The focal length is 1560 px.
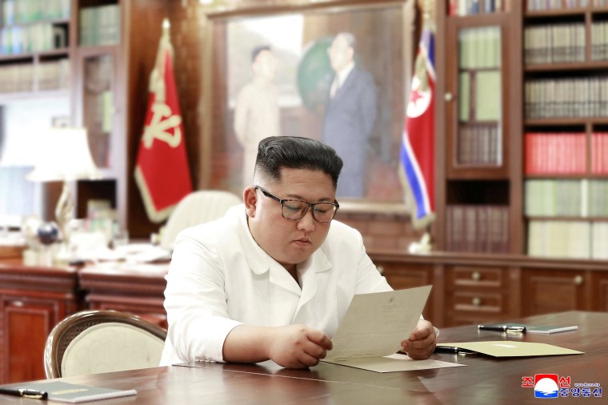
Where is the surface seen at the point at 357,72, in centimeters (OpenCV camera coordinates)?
(35, -85, 1011)

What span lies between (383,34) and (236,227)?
634 cm

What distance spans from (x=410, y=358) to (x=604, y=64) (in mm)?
5119

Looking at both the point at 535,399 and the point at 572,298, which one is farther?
the point at 572,298

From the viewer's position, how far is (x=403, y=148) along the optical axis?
9.44 m

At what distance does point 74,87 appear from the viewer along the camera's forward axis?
1125cm

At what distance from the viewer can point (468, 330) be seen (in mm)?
4191

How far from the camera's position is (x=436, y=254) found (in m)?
8.51

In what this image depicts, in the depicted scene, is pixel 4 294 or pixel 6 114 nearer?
pixel 4 294

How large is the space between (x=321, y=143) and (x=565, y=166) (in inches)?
197

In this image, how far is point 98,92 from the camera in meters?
11.2

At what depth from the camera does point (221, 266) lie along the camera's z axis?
3.60 metres

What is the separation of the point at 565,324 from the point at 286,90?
6.29 metres

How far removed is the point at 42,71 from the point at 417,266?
13.8 ft

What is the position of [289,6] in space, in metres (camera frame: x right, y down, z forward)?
(-0.10, -1.32, 10.50)

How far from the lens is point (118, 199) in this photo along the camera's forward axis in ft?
36.2

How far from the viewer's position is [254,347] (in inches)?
124

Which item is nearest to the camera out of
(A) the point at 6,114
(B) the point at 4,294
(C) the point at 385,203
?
(B) the point at 4,294

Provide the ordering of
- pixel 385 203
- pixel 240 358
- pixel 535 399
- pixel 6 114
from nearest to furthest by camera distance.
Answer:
pixel 535 399 < pixel 240 358 < pixel 385 203 < pixel 6 114

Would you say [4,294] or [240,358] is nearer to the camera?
[240,358]

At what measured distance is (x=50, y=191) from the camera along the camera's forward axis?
1191 centimetres

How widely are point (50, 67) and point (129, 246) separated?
2806 millimetres

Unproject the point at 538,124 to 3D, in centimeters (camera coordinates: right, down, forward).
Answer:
(130, -43, 859)
